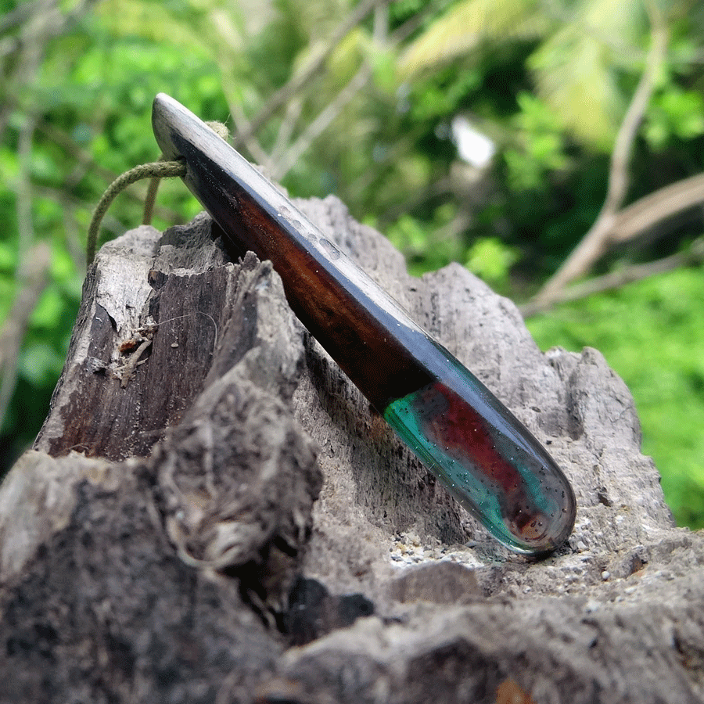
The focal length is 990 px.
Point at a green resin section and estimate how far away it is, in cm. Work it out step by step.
Position in the image: (486, 465)
Edges: (411, 393), (565, 538)
Apparent size = √((565 - 411)² + (538 - 393)²) = 212 px
True size ≈ 2.0 cm
Distance from the camera = focal length · true size / apparent size = 990 · 2.0 / 212 = 9.3 cm
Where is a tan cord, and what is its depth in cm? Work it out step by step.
Position in the image: (121, 186)
Edges: (85, 248), (181, 161)
Apparent size = √((181 - 85)² + (248 - 161)²) = 130 px
True size ≈ 1.4 cm
Distance from the camera = focal length · true size / apparent size = 990 · 1.4 / 130 = 10.7 cm
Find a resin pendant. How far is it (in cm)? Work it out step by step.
Position in the image: (383, 335)
Edges: (155, 100), (562, 541)
Apparent size = √((562 - 155)² + (541 - 100)²) = 600 px
True size ≈ 5.9 cm
Distance from the camera = focal length · true size / apparent size = 990 · 5.9 / 600 = 9.7 cm
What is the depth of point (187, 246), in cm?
10.6
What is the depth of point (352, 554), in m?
0.09
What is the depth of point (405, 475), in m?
0.10
